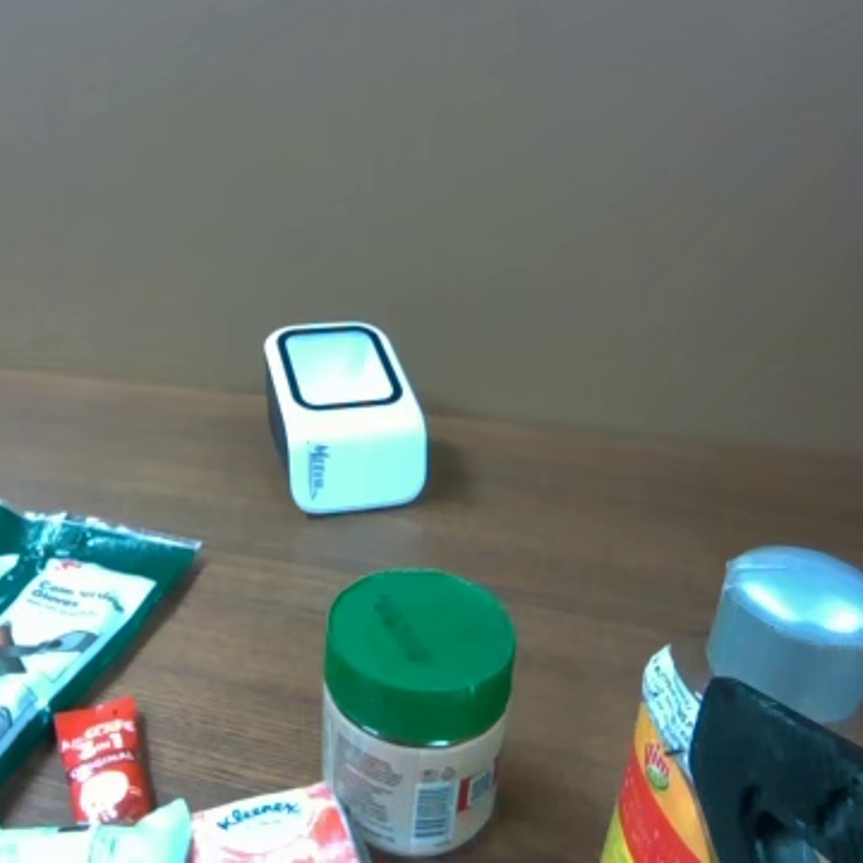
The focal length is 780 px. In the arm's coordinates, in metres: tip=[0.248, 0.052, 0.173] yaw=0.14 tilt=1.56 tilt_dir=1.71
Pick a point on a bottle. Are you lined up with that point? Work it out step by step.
Bottle: pixel (804, 636)
Where the gripper would land, going straight down: below the picture
Error right in the picture: about 0.107 m
Error up in the picture: about 0.064 m
Picture right, in the arm's axes = (cos(yaw), sin(yaw)) = (cos(0.14), sin(0.14)) = (0.990, 0.140)
Picture up, in the arm's axes = (-sin(yaw), cos(yaw)) = (-0.140, 0.990)
Move = error right * picture right + error up * picture up = 0.107 * (0.990, 0.140) + 0.064 * (-0.140, 0.990) = (0.097, 0.078) m
Goal = tip + move = (0.248, 0.052) + (0.097, 0.078) = (0.345, 0.130) m
Length of the move = sqrt(0.097^2 + 0.078^2) = 0.124 m
Lined up (within 0.02 m)? 0.124 >= 0.02, so no
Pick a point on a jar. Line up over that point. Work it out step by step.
Jar: pixel (420, 705)
Where the gripper would land, going straight down: below the picture
Error right in the picture: about 0.033 m
Error up in the picture: about 0.114 m
Picture right, in the arm's axes = (cos(yaw), sin(yaw)) = (cos(0.14), sin(0.14)) = (0.990, 0.140)
Picture up, in the arm's axes = (-sin(yaw), cos(yaw)) = (-0.140, 0.990)
Move = error right * picture right + error up * picture up = 0.033 * (0.990, 0.140) + 0.114 * (-0.140, 0.990) = (0.017, 0.117) m
Goal = tip + move = (0.248, 0.052) + (0.017, 0.117) = (0.265, 0.169) m
Length of the move = sqrt(0.017^2 + 0.117^2) = 0.118 m
Lined up to begin with (within 0.02 m)? 0.118 >= 0.02, so no
